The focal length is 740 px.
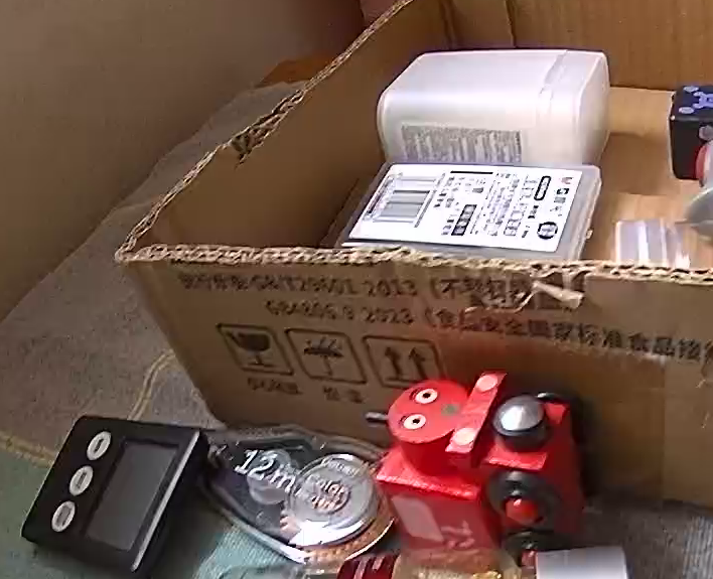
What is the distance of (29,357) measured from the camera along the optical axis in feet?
1.072

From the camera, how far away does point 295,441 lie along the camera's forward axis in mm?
230

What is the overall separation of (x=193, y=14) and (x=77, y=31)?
0.108 meters

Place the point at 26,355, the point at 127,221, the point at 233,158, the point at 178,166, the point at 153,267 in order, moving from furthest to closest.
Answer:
1. the point at 178,166
2. the point at 127,221
3. the point at 26,355
4. the point at 233,158
5. the point at 153,267

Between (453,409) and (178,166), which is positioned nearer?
(453,409)

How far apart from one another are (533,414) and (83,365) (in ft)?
0.718

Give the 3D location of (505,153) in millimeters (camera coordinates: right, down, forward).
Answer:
(56, -54, 283)

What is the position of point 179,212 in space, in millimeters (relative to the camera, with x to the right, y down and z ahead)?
(-56, -26, 235)

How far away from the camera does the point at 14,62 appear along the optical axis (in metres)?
0.389

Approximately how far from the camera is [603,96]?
0.955 feet

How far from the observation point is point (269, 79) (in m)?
0.530

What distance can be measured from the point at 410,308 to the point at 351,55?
173 millimetres

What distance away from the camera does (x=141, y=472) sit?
0.751ft

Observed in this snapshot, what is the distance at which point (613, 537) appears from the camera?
184 millimetres

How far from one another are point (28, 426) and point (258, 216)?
0.438 feet

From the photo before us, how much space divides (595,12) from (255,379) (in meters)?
0.253

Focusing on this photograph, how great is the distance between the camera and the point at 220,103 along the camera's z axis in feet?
1.798

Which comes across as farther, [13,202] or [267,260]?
[13,202]

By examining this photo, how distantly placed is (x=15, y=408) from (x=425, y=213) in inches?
7.59

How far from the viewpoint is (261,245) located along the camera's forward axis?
0.885ft

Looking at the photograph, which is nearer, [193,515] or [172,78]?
[193,515]

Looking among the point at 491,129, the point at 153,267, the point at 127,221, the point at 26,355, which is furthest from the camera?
the point at 127,221

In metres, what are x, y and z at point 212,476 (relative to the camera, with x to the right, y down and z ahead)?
(-0.046, 0.058, 0.230)
